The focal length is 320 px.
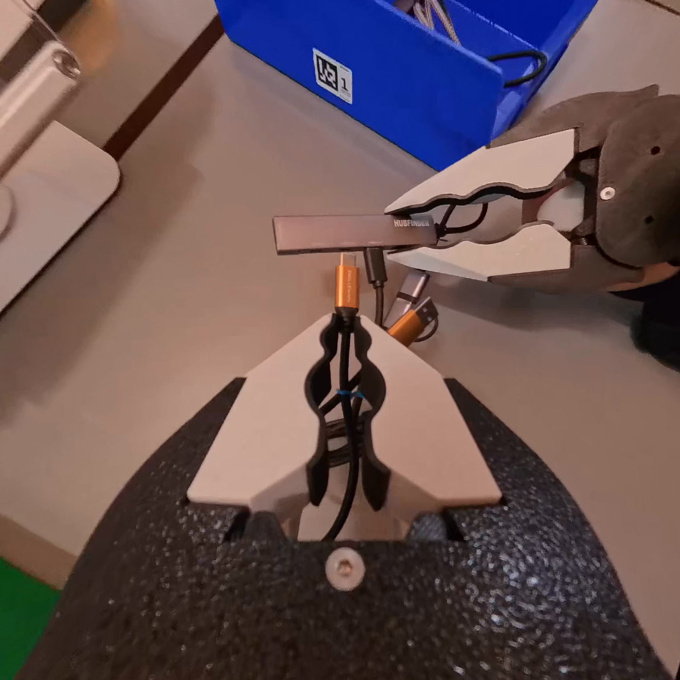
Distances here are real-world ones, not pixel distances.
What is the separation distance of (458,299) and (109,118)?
0.358 metres

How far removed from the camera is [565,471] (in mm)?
240

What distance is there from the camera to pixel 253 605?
0.045 meters

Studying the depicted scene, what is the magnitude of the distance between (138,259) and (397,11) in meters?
0.258

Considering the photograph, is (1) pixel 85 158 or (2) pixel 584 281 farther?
(1) pixel 85 158

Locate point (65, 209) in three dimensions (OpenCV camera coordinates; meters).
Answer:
(-0.231, -0.109, 0.279)

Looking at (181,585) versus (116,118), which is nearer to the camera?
(181,585)

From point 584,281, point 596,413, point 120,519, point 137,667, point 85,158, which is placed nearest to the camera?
point 137,667

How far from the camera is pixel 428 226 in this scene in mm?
209

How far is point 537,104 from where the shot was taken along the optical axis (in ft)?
1.062

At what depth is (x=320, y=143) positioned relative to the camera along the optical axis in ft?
1.004

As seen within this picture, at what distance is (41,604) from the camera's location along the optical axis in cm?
20.0

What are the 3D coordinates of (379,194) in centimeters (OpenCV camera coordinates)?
(3.8, -13.2, 29.5)

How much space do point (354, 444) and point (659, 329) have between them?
266 millimetres

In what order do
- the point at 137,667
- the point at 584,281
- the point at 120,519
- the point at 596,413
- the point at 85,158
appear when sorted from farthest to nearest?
the point at 85,158 → the point at 596,413 → the point at 584,281 → the point at 120,519 → the point at 137,667

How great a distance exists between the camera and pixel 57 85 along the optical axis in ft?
0.613

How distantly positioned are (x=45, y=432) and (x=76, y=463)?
3.4cm

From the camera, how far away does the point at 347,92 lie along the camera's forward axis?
0.291 m

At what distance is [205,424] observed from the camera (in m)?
0.081

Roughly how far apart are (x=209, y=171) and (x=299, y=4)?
141 mm

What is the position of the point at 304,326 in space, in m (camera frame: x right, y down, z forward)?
(-0.028, -0.010, 0.265)

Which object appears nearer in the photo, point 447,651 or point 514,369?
point 447,651

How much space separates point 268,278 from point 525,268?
0.191 meters
